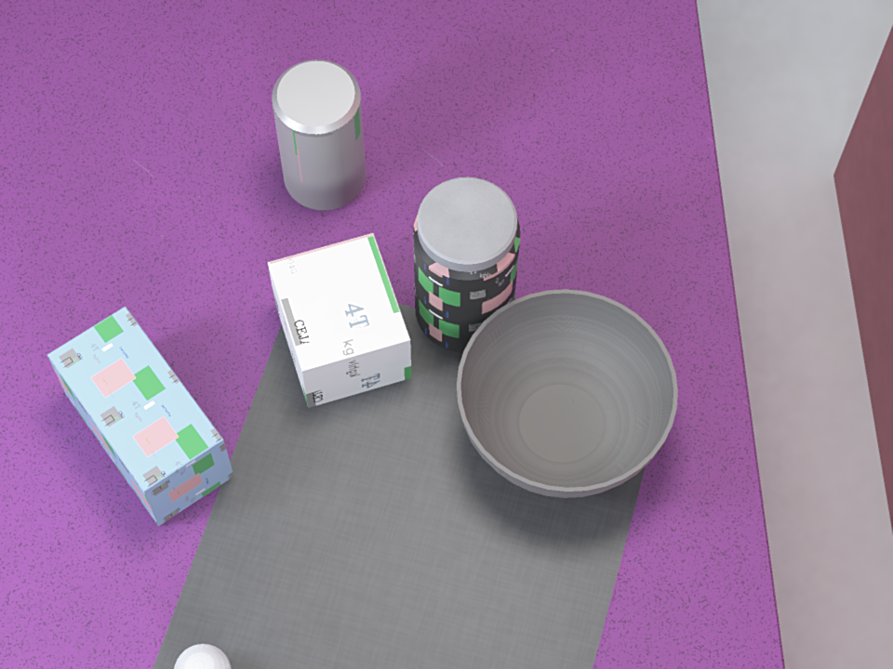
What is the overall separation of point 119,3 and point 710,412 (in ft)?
1.993

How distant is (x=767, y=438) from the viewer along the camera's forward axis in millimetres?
1989

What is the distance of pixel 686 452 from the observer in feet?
4.336

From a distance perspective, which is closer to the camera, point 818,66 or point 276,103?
point 276,103

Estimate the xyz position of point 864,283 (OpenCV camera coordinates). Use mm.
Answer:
(477, -58, 2015)

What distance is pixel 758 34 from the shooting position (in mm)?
2228

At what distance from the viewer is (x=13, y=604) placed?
126.8 cm

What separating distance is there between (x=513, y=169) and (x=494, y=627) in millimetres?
382

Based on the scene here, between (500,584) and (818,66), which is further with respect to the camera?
(818,66)

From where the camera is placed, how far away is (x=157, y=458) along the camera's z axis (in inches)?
48.76

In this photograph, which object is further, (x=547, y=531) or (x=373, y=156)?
(x=373, y=156)

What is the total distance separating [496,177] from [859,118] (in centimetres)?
73.7

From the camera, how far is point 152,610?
4.156 feet

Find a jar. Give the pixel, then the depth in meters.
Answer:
(463, 258), 1.225 meters

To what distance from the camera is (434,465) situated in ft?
4.317

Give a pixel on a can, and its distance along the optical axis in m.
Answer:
(320,134), 1.304 m

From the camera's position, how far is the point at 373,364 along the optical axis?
51.29 inches

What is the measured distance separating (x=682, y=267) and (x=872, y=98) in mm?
664

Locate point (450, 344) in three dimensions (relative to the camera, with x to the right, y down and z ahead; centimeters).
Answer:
(0.3, 0.7, 134.0)
